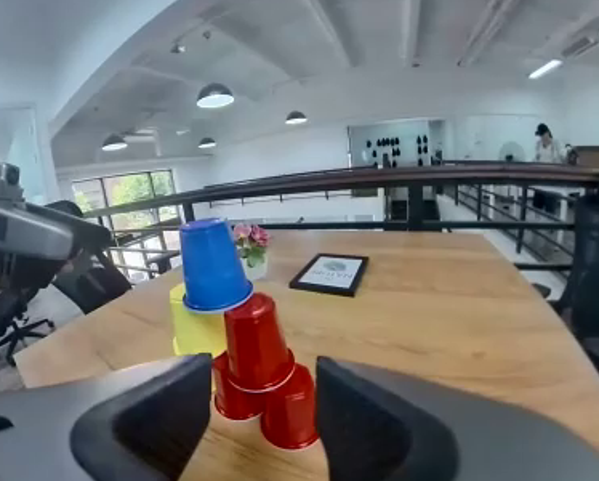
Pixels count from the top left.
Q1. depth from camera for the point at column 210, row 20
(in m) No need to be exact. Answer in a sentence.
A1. From the lens, the point at column 210, row 20 is about 2.48 m away.

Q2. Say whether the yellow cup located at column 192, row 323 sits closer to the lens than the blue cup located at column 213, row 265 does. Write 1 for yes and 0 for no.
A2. 0

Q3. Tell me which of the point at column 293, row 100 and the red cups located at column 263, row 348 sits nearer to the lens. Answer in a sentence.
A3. Between the point at column 293, row 100 and the red cups located at column 263, row 348, the lens is nearest to the red cups located at column 263, row 348.

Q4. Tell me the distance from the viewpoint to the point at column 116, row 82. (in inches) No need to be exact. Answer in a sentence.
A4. From where the picture was taken, the point at column 116, row 82 is about 123 in away.

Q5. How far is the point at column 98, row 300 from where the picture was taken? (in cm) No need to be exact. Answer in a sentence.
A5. The distance from the camera to the point at column 98, row 300 is 93 cm.

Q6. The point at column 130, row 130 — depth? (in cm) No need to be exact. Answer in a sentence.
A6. From the lens, the point at column 130, row 130 is about 441 cm away.

